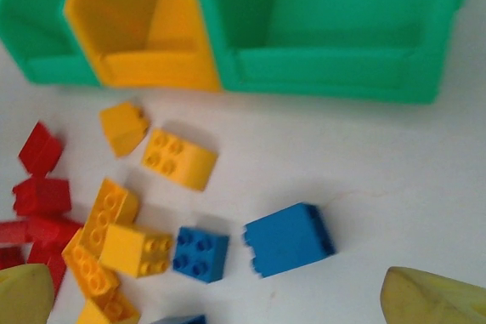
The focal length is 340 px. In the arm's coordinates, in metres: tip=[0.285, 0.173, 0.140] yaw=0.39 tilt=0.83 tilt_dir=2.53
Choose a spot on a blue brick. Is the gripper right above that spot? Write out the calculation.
Blue brick: at (288, 239)
Spot straight below the gripper: (308, 258)
Gap right in the image ≈ -0.011 m
Gap up in the image ≈ 0.010 m
Image right, in the arm's axes = (cos(yaw), sin(yaw)) = (cos(0.39), sin(0.39)) = (0.925, 0.380)
Image up, in the arm's axes = (-sin(yaw), cos(yaw)) = (-0.380, 0.925)
Move = gap right × image right + gap up × image up = -0.011 × (0.925, 0.380) + 0.010 × (-0.380, 0.925) = (-0.014, 0.005) m
Goal = tip + move = (0.285, 0.173) + (-0.014, 0.005) = (0.271, 0.178) m
Length of the move = √((-0.014)² + 0.005²) = 0.015 m
Lined up (within 0.02 m)? 0.015 < 0.02, so yes
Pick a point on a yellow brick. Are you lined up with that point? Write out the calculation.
Yellow brick: at (172, 156)
Spot straight below the gripper: (308, 258)
Gap right in the image ≈ -0.101 m
Gap up in the image ≈ 0.069 m
Image right, in the arm's axes = (cos(yaw), sin(yaw)) = (cos(0.39), sin(0.39)) = (0.925, 0.380)
Image up, in the arm's axes = (-sin(yaw), cos(yaw)) = (-0.380, 0.925)
Move = gap right × image right + gap up × image up = -0.101 × (0.925, 0.380) + 0.069 × (-0.380, 0.925) = (-0.120, 0.025) m
Goal = tip + move = (0.285, 0.173) + (-0.120, 0.025) = (0.165, 0.198) m
Length of the move = √((-0.120)² + 0.025²) = 0.123 m
Lined up (within 0.02 m)? 0.123 ≥ 0.02, so no
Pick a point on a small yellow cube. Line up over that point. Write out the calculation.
Small yellow cube: at (124, 123)
Spot straight below the gripper: (308, 258)
Gap right in the image ≈ -0.151 m
Gap up in the image ≈ 0.101 m
Image right, in the arm's axes = (cos(yaw), sin(yaw)) = (cos(0.39), sin(0.39)) = (0.925, 0.380)
Image up, in the arm's axes = (-sin(yaw), cos(yaw)) = (-0.380, 0.925)
Move = gap right × image right + gap up × image up = -0.151 × (0.925, 0.380) + 0.101 × (-0.380, 0.925) = (-0.178, 0.036) m
Goal = tip + move = (0.285, 0.173) + (-0.178, 0.036) = (0.107, 0.209) m
Length of the move = √((-0.178)² + 0.036²) = 0.182 m
Lined up already (within 0.02 m)? 0.182 ≥ 0.02, so no
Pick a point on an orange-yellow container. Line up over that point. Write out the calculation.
Orange-yellow container: at (132, 11)
Spot straight below the gripper: (308, 258)
Gap right in the image ≈ -0.141 m
Gap up in the image ≈ 0.198 m
Image right, in the arm's axes = (cos(yaw), sin(yaw)) = (cos(0.39), sin(0.39)) = (0.925, 0.380)
Image up, in the arm's axes = (-sin(yaw), cos(yaw)) = (-0.380, 0.925)
Move = gap right × image right + gap up × image up = -0.141 × (0.925, 0.380) + 0.198 × (-0.380, 0.925) = (-0.206, 0.130) m
Goal = tip + move = (0.285, 0.173) + (-0.206, 0.130) = (0.079, 0.303) m
Length of the move = √((-0.206)² + 0.130²) = 0.244 m
Lined up already (within 0.02 m)? 0.244 ≥ 0.02, so no
